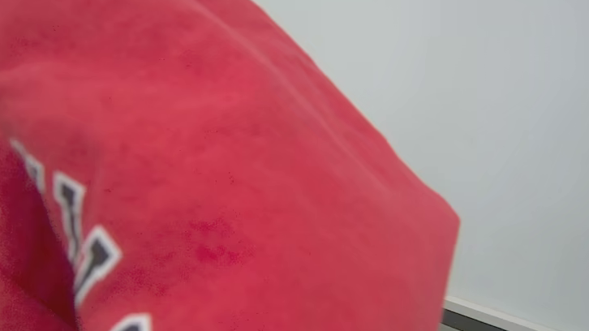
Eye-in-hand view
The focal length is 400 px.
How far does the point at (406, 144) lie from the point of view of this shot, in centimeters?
70.3

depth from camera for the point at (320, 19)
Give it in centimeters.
72.4

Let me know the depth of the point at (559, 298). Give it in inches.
24.7

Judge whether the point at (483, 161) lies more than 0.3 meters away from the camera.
yep

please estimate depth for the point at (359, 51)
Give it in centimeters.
69.9

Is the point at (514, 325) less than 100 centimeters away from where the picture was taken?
yep

